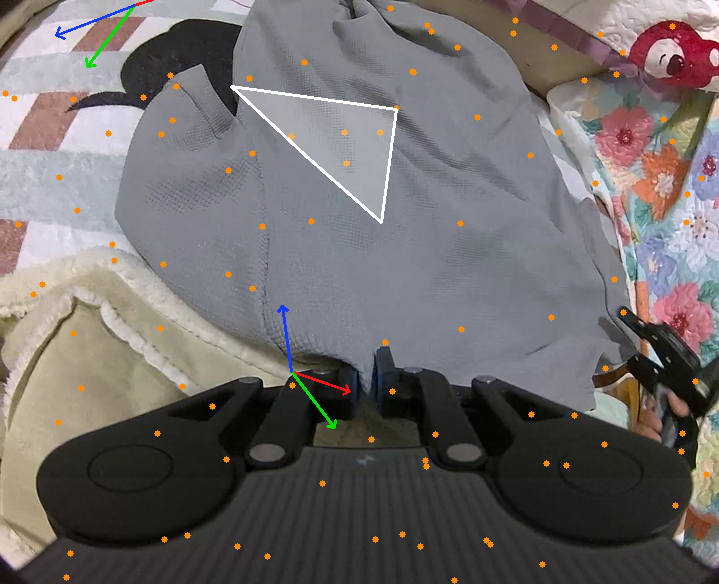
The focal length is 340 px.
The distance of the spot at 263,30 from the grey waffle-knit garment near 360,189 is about 22.1 centimetres.
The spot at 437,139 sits 32.6 centimetres from the camera.
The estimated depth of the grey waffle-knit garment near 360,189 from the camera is 26.6 centimetres.
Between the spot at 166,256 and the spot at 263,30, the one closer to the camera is the spot at 166,256.
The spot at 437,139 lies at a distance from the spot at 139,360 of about 32.8 centimetres.
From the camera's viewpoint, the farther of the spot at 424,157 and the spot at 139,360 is the spot at 424,157.
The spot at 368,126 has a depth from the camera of 29.5 centimetres.
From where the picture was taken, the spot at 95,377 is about 11.3 centimetres away.
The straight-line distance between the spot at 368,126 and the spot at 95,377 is 29.4 centimetres.
